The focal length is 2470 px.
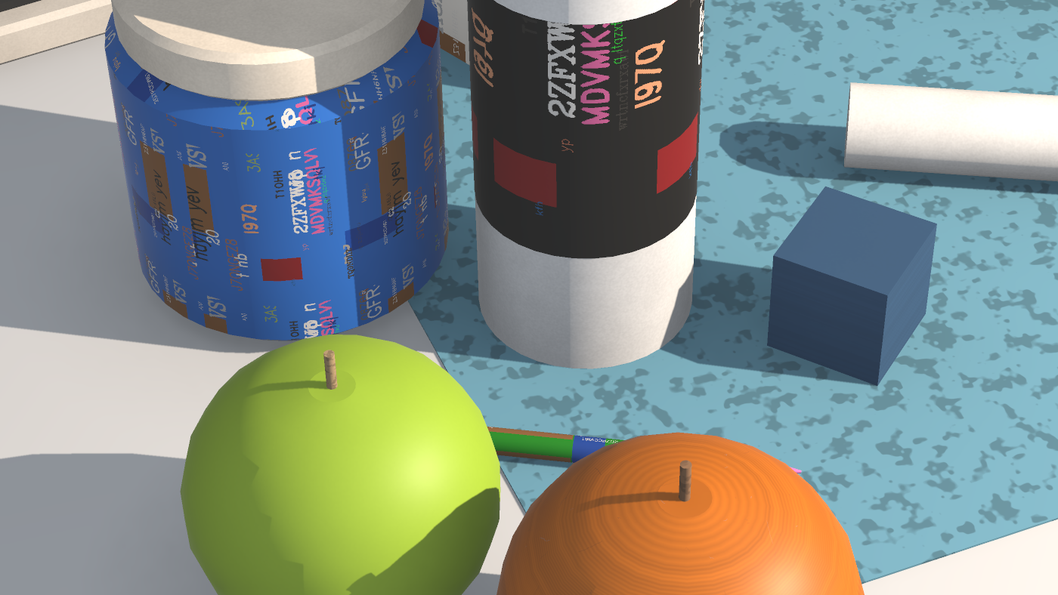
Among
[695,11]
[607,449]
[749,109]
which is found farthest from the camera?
[749,109]

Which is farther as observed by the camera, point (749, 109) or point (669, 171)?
point (749, 109)

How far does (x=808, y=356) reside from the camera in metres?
0.673

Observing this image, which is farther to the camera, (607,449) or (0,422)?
(0,422)

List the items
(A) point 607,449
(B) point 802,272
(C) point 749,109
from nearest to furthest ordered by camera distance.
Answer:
(A) point 607,449, (B) point 802,272, (C) point 749,109

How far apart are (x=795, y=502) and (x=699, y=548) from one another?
2.9 centimetres

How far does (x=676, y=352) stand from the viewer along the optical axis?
2.221ft

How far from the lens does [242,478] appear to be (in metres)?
0.561

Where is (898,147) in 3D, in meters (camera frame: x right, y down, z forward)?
(0.107, -0.044, 0.717)

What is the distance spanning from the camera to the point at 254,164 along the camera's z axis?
63.3 centimetres

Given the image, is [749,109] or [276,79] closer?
[276,79]

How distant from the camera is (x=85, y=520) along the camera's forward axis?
0.634 meters

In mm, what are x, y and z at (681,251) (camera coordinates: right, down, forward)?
(41, -12, 663)

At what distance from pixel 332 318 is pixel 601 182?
9.1cm

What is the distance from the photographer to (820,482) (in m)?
0.640

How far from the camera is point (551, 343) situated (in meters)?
0.669

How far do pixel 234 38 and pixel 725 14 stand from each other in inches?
8.74

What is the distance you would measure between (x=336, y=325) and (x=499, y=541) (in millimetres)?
85

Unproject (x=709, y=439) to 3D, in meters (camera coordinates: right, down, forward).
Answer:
(0.040, 0.032, 0.553)

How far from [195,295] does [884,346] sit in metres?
0.187

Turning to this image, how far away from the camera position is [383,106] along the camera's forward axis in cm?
63.6

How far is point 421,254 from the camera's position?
682 millimetres
